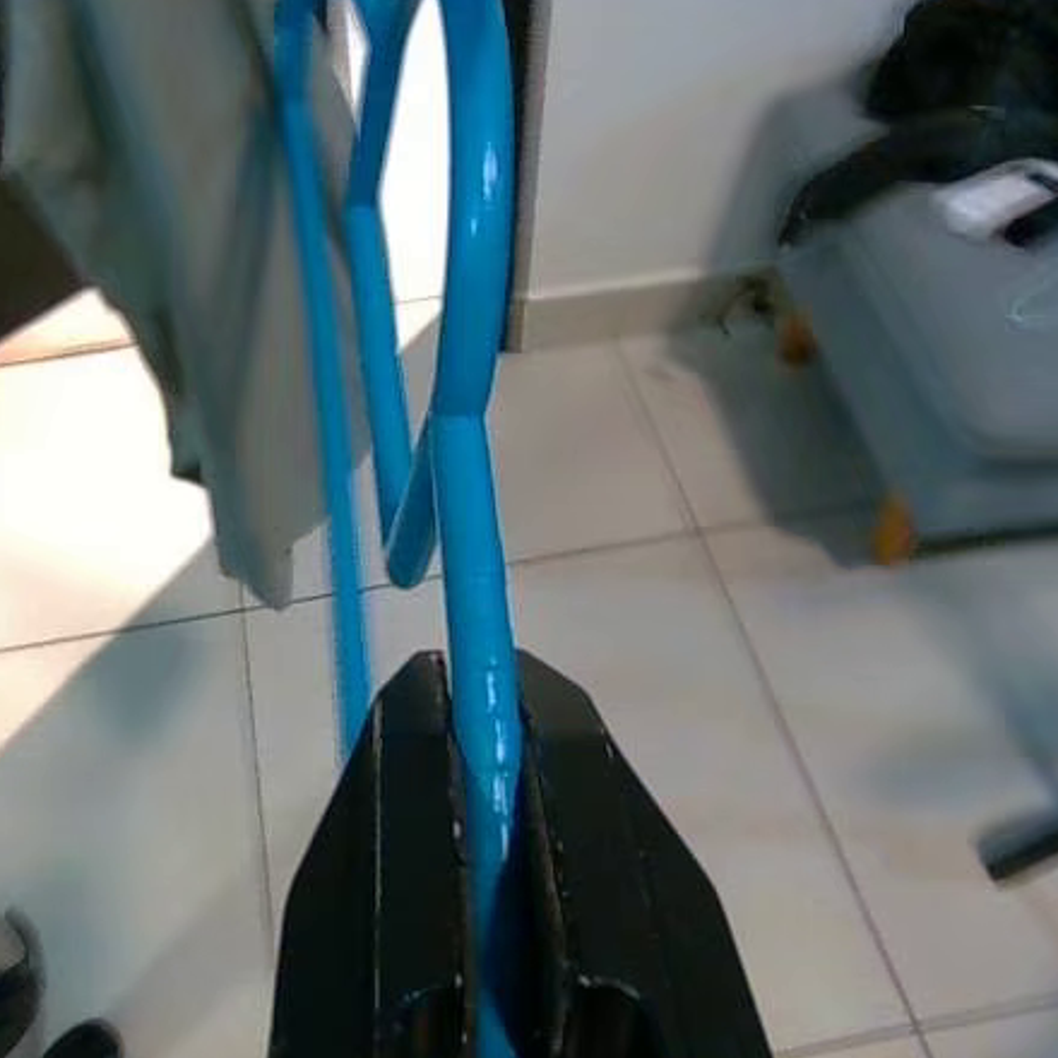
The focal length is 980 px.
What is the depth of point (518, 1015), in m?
0.070
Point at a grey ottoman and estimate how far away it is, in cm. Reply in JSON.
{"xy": [991, 366], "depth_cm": 81.2}
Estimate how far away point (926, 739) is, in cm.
94.4
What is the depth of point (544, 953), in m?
0.067
